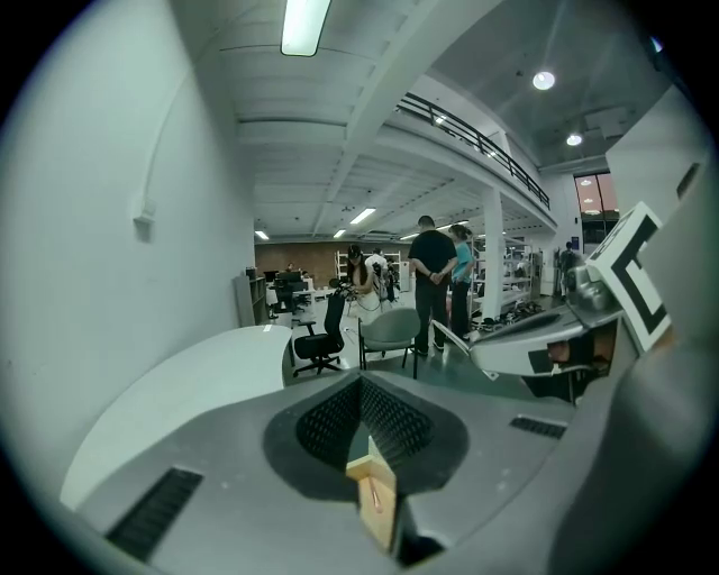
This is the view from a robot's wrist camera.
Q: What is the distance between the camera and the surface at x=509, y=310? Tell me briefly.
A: Depth: 2.70 metres.
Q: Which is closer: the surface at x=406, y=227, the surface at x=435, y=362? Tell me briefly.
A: The surface at x=435, y=362 is in front.
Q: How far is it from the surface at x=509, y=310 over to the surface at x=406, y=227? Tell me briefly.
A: Around 3.44 metres.
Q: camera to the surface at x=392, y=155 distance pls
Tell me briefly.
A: 1.76 metres.
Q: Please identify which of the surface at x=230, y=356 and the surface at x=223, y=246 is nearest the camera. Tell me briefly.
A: The surface at x=230, y=356, I think.
